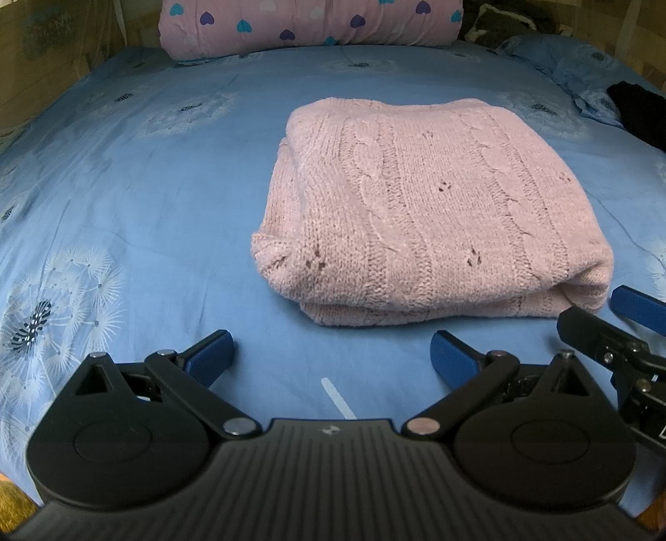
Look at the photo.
### Guess how far the point at (176, 239) is from the lens. [meters] Leave out the unit.
0.211

### Guess how far the point at (227, 199) is from the lens. [meters] Leave out the unit.
0.241

### Guess how far the point at (251, 41) is from the lens. [meters] Leave out the unit.
0.659

### Guess how far the point at (502, 279) is from the lens. [meters] Leave out the unit.
0.125

### Guess how far the point at (241, 169) is from the lens. [meters] Leave out the unit.
0.272

